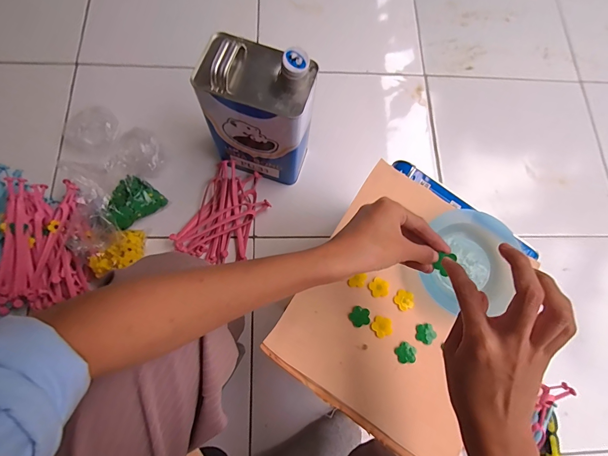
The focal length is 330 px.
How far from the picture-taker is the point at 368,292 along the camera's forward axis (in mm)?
392

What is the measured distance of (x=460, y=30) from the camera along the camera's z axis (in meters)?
0.809

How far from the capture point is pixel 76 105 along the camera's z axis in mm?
693

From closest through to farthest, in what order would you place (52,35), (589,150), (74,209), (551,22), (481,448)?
(481,448), (74,209), (589,150), (551,22), (52,35)

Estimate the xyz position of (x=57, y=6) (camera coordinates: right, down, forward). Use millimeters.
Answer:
(-720, -648, 959)

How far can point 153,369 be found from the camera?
0.908 feet

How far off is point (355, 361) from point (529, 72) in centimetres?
84.0

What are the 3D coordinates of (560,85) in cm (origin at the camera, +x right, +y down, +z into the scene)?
(61.9, -34.4, 79.3)

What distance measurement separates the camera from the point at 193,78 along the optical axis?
1.546 ft

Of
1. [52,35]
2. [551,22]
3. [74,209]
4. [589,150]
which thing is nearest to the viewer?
[74,209]

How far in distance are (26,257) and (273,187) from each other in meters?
0.435

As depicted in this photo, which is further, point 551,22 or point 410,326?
point 551,22

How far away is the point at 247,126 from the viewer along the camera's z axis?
1.697ft

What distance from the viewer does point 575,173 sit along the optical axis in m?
0.715

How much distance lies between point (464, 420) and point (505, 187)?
0.595 metres

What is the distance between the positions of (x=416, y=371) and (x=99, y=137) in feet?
2.275

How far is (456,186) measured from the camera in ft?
2.303

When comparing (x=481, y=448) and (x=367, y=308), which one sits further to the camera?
(x=367, y=308)

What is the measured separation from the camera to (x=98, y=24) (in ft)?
2.471

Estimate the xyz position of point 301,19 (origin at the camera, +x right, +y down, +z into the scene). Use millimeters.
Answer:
(-5, -499, 787)

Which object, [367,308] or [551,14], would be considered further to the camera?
[551,14]

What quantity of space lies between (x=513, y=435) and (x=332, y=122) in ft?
1.905

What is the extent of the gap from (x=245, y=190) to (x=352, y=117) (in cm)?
27.3
